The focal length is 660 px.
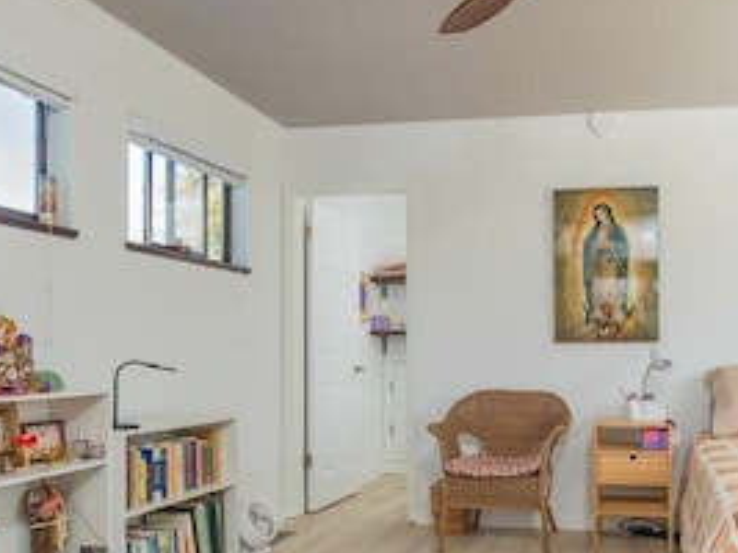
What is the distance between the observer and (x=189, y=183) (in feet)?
13.1

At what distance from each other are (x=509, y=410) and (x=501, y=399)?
8cm

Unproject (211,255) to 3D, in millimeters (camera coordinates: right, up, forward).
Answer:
(-814, 86, 4173)

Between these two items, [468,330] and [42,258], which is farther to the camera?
[468,330]

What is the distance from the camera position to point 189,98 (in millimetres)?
3844

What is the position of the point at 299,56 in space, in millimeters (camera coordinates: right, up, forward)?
(-259, 1019, 3485)

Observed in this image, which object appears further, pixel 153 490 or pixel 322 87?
pixel 322 87

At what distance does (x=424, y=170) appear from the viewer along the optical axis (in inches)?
168

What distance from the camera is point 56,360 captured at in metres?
2.97

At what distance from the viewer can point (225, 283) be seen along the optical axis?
4.05m

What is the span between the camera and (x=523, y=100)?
3779mm

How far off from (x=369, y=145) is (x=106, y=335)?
1.98 meters

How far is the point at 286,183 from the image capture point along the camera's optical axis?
462 centimetres

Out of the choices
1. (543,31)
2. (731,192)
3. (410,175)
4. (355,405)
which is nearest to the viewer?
(543,31)

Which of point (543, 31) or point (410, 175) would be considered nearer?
point (543, 31)

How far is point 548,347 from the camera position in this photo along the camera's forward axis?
12.6ft

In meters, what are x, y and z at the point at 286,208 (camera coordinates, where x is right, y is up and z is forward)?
(-0.45, 0.40, 4.60)

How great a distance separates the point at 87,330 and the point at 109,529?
83 centimetres

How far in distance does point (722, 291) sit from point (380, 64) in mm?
2218

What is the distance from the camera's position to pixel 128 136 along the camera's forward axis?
137 inches

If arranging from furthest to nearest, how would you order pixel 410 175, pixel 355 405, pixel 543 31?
pixel 355 405 → pixel 410 175 → pixel 543 31

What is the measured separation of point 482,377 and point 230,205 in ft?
5.90

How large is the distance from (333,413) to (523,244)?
6.04ft
